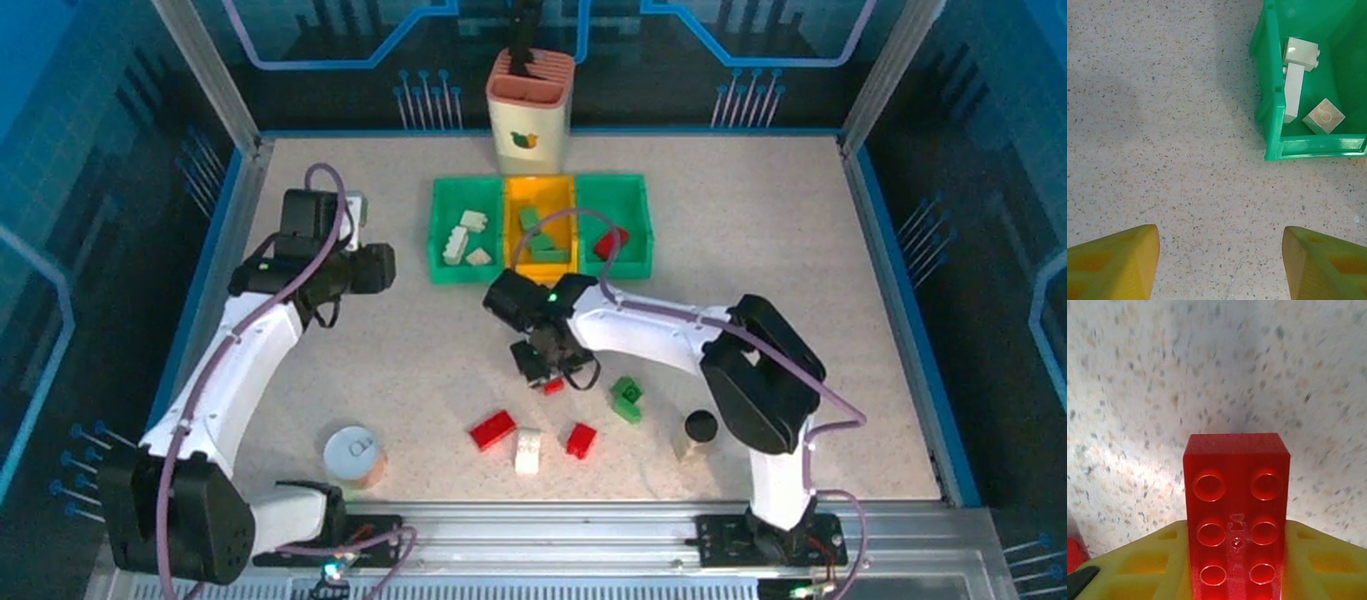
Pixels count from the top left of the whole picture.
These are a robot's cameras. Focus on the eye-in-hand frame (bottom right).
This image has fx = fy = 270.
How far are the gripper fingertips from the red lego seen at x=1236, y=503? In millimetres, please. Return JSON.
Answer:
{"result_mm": 19}
